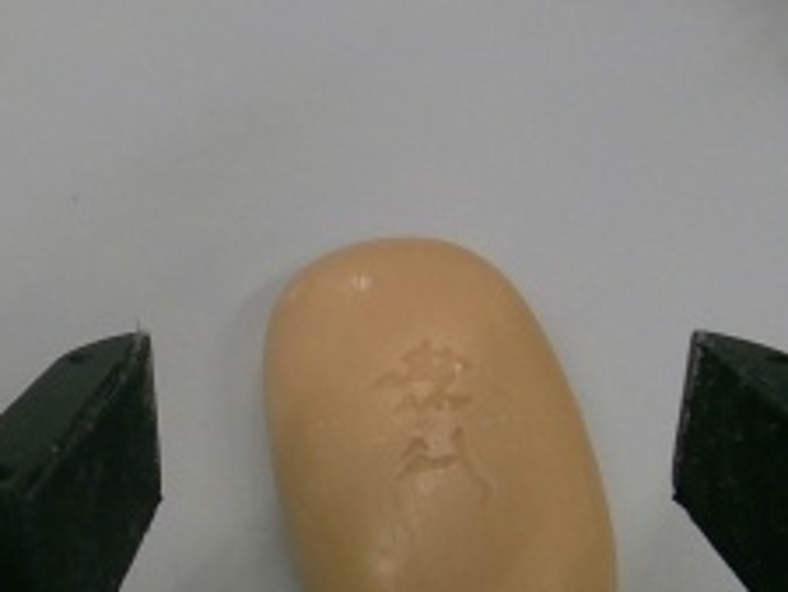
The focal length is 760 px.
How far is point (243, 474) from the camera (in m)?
0.152
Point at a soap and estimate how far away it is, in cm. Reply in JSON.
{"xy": [443, 474], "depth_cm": 12.9}
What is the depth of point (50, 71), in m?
0.203
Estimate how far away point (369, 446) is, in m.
0.133
